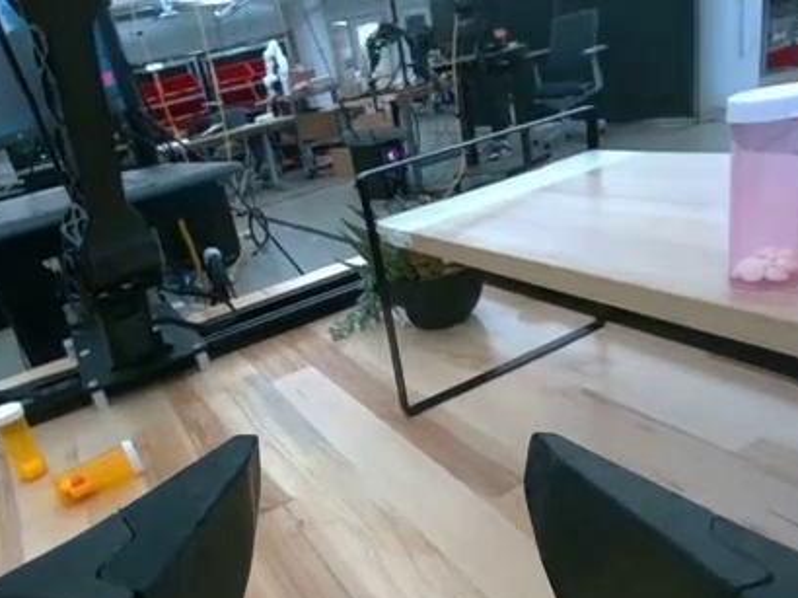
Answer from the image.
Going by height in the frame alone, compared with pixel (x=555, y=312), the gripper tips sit lower.
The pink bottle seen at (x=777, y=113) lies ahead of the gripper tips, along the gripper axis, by 107 millimetres.
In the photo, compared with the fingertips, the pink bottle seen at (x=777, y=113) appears higher.
